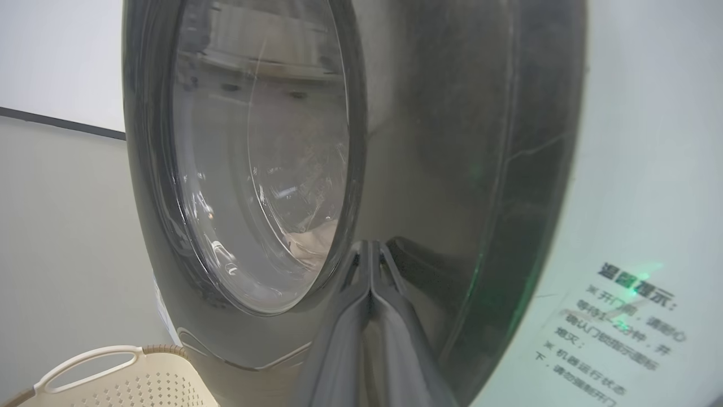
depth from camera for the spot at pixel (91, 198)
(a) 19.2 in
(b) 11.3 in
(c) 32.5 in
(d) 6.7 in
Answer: (c) 32.5 in
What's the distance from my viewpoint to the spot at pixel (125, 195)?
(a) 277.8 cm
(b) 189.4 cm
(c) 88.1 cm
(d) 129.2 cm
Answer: (c) 88.1 cm
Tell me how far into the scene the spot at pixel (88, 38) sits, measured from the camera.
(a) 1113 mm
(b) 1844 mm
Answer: (a) 1113 mm
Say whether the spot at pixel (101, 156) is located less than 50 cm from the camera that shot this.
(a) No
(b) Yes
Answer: (a) No
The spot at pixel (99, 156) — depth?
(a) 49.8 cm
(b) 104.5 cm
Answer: (b) 104.5 cm
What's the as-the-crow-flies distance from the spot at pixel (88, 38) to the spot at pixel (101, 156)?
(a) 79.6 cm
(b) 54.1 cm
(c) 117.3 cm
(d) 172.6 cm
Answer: (b) 54.1 cm
